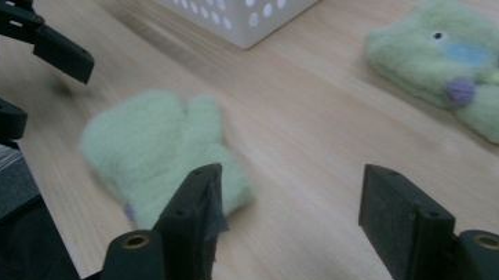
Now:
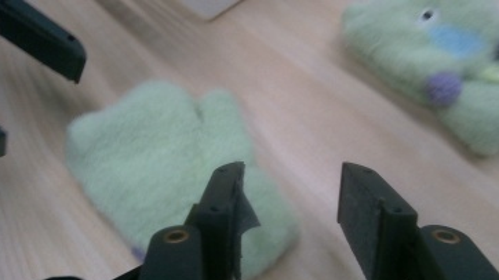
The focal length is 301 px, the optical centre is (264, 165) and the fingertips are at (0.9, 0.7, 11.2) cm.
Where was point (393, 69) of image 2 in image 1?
[415, 79]
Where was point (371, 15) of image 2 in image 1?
[392, 37]
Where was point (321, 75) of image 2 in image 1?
[351, 88]
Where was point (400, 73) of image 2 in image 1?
[421, 81]
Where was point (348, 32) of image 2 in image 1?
[372, 51]
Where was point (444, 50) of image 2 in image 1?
[457, 61]
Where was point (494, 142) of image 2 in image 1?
out of view
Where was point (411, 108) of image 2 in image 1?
[432, 110]
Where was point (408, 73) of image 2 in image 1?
[428, 81]
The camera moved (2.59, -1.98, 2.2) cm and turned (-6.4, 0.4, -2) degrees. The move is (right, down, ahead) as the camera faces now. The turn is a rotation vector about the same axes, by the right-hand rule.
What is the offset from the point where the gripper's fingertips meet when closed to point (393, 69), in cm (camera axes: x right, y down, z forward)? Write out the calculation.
In image 1: (415, 79)
Lens distortion: small
Without the rotation = (415, 79) rotated by (6.4, -0.4, 2) degrees = (422, 47)
Shift in x = 422 − 393 = 29 px
Pixels from centre = 422 − 264 = 158 px
Depth = (focal length × move right − pixels from centre × move ahead) / shift = (301 × 2.59 − 158 × 2.2) / 29 = (779.59 − 347.6) / 29 = 431.99 / 29 = 14.9 cm
Right of the camera = (x − centre x) × depth / focal length = (393 − 264) × 14.9 / 301 = 6.4 cm
Down from the camera = (y − centre y) × depth / focal length = (69 − 165) × 14.9 / 301 = -4.8 cm
Offset = (right, down, depth) − fingertips = (6.4, -4.8, 14.9) − (0.9, 0.7, 11.2) = (5.5, -5.5, 3.7) cm
Would the fingertips close on that exact spot? no
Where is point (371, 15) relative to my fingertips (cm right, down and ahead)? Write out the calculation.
In image 1: (392, 37)
Lens distortion: small
Without the rotation = (392, 37) rotated by (6.4, -0.4, 2) degrees = (402, 1)
Shift in x = 402 − 371 = 31 px
Pixels from centre = 402 − 264 = 138 px
Depth = (focal length × move right − pixels from centre × move ahead) / shift = (301 × 2.59 − 138 × 2.2) / 31 = (779.59 − 303.6) / 31 = 475.99 / 31 = 15.4 cm
Right of the camera = (x − centre x) × depth / focal length = (371 − 264) × 15.4 / 301 = 5.5 cm
Down from the camera = (y − centre y) × depth / focal length = (15 − 165) × 15.4 / 301 = -7.7 cm
Offset = (right, down, depth) − fingertips = (5.5, -7.7, 15.4) − (0.9, 0.7, 11.2) = (4.6, -8.4, 4.2) cm
Would the fingertips close on that exact spot? no
